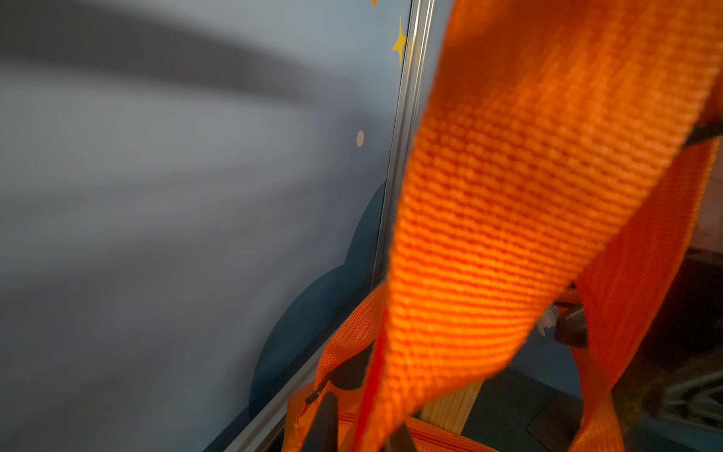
<question>I'm trying to figure out if point (193, 72) or point (268, 211) is closer to the camera. Which?
A: point (193, 72)
B: point (268, 211)</question>
<answer>A</answer>
<question>Of point (68, 178) and point (298, 153), which has the smaller depth?
A: point (298, 153)
B: point (68, 178)</question>
<answer>B</answer>
<question>Tell me if point (241, 322) is nearer to the camera than 50cm.
A: Yes
B: No</question>
<answer>A</answer>
<question>How far back from the lens is point (146, 86)?
A: 16.8cm
B: 8.2cm</question>
<answer>A</answer>
<question>Looking at this photo, what's the depth of point (165, 215)?
A: 19.8cm
B: 13.9cm
C: 9.8cm
D: 28.2cm</question>
<answer>A</answer>
<question>Tell me how far it is between point (268, 211) and point (298, 153).
A: 7.4cm
B: 14.6cm
C: 29.2cm</question>
<answer>A</answer>
<question>Work out how far point (241, 322) is from point (165, 215).
A: 7.0cm
B: 10.3cm
C: 15.2cm
D: 22.6cm</question>
<answer>C</answer>
